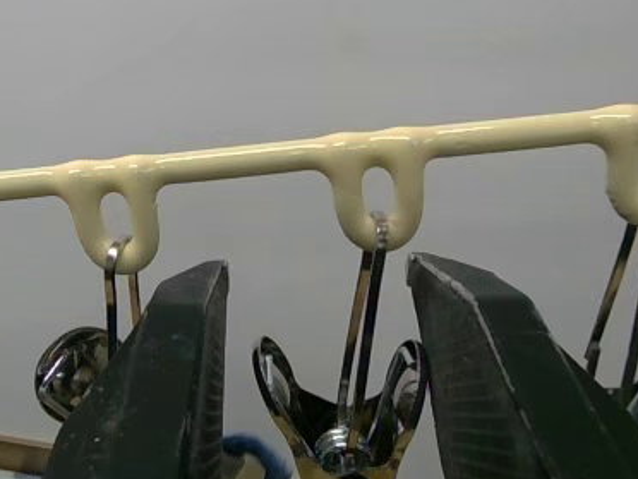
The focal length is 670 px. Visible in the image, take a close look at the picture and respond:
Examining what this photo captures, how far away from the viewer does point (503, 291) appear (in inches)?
3.46

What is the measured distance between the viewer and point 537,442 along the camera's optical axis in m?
0.066

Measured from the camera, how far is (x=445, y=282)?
9.6 centimetres

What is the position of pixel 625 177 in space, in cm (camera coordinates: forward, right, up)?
(11.3, 5.0, 1.0)

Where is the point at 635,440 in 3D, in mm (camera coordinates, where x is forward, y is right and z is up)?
(68, 30, -19)

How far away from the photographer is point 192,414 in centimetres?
6.7

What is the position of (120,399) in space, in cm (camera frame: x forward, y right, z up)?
(6.8, -2.0, -1.6)

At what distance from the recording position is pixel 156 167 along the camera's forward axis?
130 mm

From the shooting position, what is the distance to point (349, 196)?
13.1 cm

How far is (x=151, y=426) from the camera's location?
65 millimetres

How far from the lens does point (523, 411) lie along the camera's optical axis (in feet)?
0.225

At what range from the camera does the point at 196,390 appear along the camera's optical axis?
69 mm
